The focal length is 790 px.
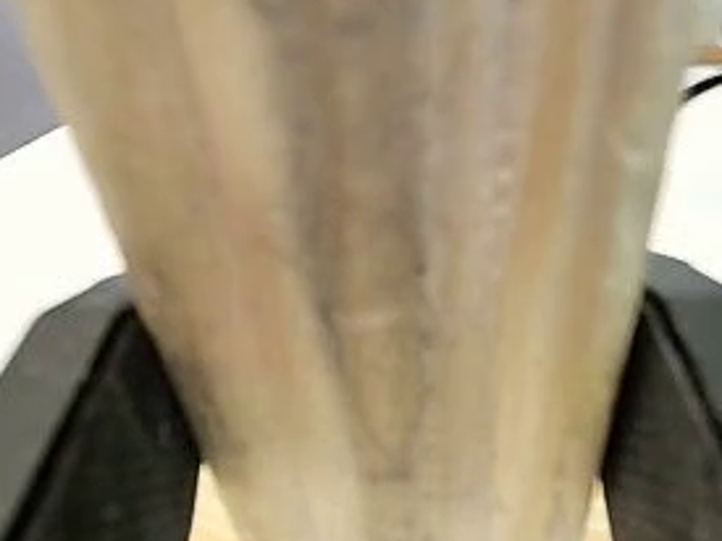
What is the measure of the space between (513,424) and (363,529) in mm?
18

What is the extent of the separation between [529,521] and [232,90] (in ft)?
0.170

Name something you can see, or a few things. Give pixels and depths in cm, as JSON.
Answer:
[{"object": "leg", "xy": [337, 219], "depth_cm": 5.8}]

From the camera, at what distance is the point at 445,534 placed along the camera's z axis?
0.253 feet

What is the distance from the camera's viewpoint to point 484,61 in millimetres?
53

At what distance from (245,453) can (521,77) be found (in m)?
0.045

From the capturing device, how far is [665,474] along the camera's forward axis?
0.070 metres

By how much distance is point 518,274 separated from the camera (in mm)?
62

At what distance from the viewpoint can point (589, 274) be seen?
0.064m

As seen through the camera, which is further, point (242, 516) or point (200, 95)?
point (242, 516)

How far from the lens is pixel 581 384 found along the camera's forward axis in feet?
0.236

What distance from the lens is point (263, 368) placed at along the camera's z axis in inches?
2.69

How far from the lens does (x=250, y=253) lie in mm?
61

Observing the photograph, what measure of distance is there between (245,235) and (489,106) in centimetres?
2.0

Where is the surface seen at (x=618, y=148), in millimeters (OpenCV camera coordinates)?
(19, -9, 59)

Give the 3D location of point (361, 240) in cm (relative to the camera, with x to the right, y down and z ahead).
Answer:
(0.0, -0.2, 5.9)

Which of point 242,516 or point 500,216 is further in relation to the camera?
point 242,516
